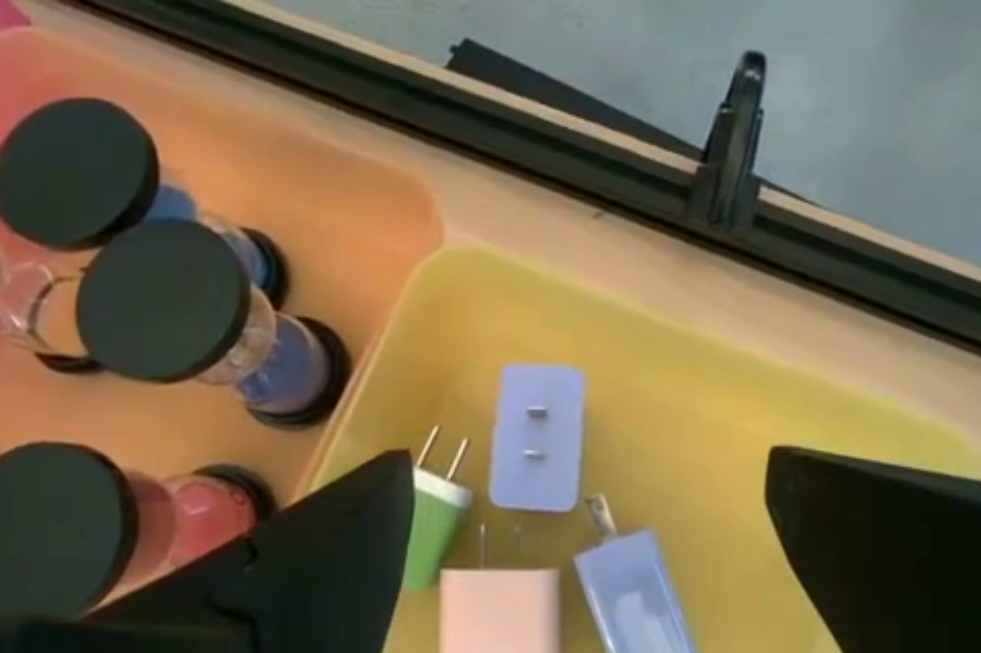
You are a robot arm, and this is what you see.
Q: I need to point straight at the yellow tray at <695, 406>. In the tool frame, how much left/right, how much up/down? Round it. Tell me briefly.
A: Move the gripper 0.05m right and 0.05m down.
